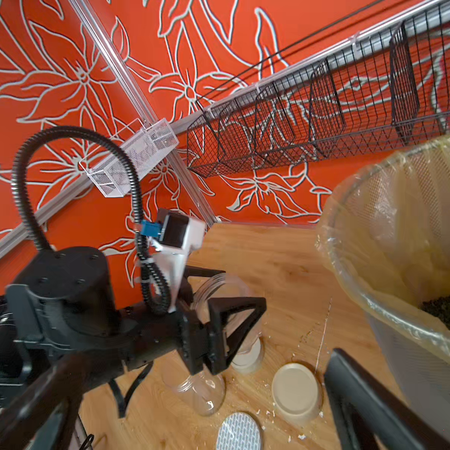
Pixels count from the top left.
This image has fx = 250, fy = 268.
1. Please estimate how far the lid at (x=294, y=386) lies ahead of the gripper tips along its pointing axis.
About 21.1 cm along the axis.
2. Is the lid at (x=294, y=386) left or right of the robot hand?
From what I can see, right.
